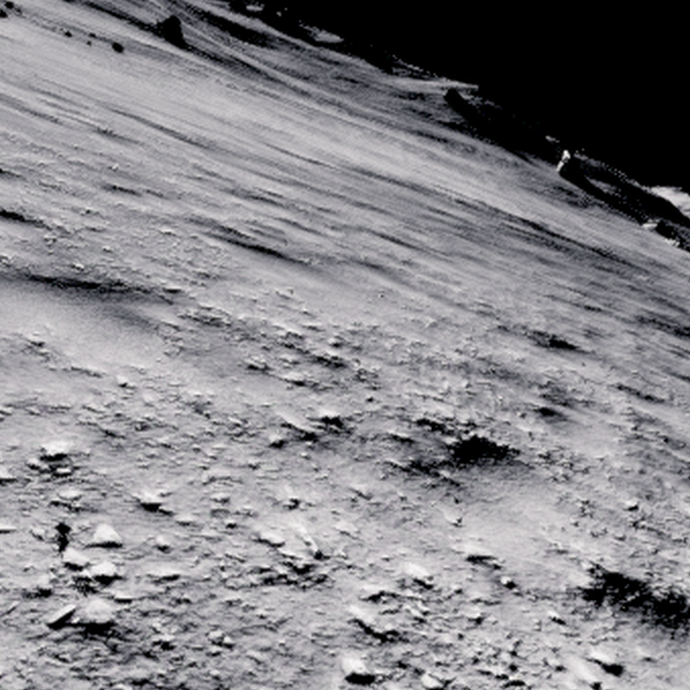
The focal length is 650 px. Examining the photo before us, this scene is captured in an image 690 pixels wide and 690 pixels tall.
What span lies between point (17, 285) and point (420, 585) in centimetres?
229

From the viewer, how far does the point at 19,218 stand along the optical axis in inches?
158

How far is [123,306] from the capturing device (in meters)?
3.37

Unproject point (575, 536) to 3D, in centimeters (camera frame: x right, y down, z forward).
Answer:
(103, 84, 294)

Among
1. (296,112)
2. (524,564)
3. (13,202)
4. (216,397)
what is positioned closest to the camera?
(524,564)

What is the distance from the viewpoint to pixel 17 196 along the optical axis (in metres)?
4.42

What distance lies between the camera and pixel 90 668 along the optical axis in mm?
1424

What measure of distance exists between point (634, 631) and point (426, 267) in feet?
20.7

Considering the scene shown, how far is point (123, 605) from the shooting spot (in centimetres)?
161

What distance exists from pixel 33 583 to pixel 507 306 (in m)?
7.10

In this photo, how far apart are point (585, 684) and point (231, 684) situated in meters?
1.12

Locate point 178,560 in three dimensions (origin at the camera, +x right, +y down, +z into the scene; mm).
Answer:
(-457, 585, 1828)

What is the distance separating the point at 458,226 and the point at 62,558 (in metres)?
13.6

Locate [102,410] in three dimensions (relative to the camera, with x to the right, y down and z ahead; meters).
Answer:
(-0.88, 0.23, 2.39)

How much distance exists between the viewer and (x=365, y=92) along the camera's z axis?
77.3 metres

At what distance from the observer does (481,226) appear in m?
16.2

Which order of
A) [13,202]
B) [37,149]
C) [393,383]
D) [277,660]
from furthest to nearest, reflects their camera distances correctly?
[37,149] > [13,202] > [393,383] > [277,660]

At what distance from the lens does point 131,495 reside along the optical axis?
2012 millimetres

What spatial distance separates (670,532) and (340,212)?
24.1 feet

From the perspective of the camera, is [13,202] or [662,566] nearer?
[662,566]

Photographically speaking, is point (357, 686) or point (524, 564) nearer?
point (357, 686)

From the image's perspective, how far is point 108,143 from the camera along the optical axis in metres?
7.79

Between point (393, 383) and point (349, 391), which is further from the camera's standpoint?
point (393, 383)
